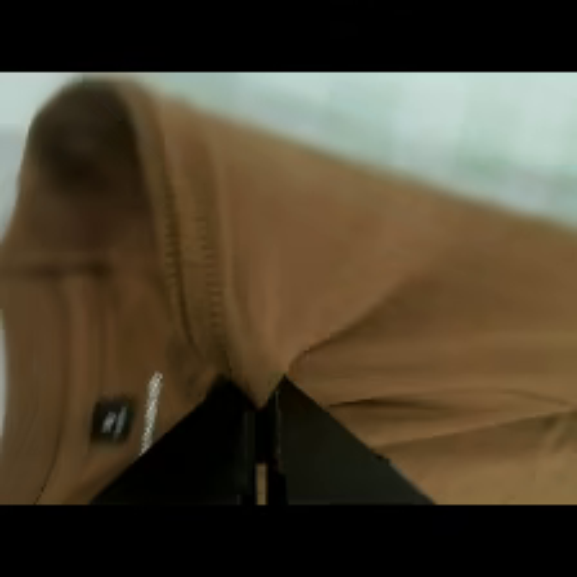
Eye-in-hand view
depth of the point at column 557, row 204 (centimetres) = 33.4
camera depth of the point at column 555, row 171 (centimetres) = 32.5
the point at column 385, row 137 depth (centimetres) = 26.1
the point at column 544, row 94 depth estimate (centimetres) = 30.3
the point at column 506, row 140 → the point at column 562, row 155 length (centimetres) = 4.7
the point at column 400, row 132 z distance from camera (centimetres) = 26.4
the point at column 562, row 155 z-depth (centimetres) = 32.4
